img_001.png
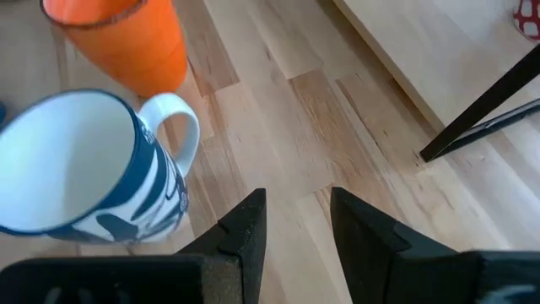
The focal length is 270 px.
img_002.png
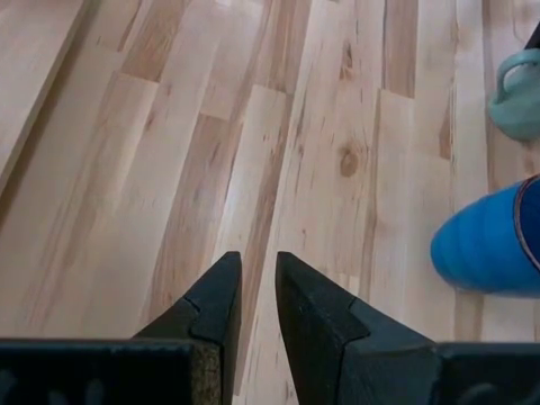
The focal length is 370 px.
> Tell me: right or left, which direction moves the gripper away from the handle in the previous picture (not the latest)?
right
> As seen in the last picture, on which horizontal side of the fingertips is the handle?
right
